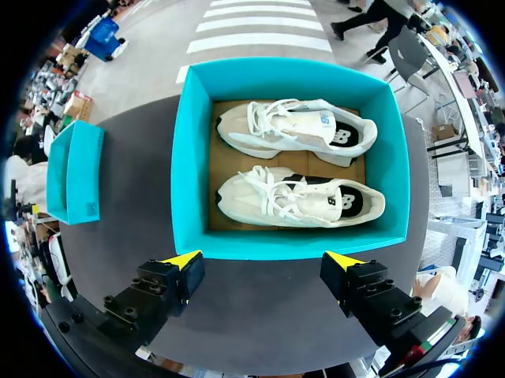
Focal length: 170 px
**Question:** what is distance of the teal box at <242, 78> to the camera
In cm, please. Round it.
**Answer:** 24

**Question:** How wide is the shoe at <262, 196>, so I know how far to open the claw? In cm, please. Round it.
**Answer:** 8

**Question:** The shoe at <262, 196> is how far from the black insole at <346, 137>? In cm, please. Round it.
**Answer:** 20

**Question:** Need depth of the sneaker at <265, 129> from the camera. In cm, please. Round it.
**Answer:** 24

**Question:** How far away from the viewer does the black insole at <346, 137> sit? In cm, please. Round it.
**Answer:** 29

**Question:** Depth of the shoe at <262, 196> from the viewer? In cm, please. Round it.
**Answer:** 25

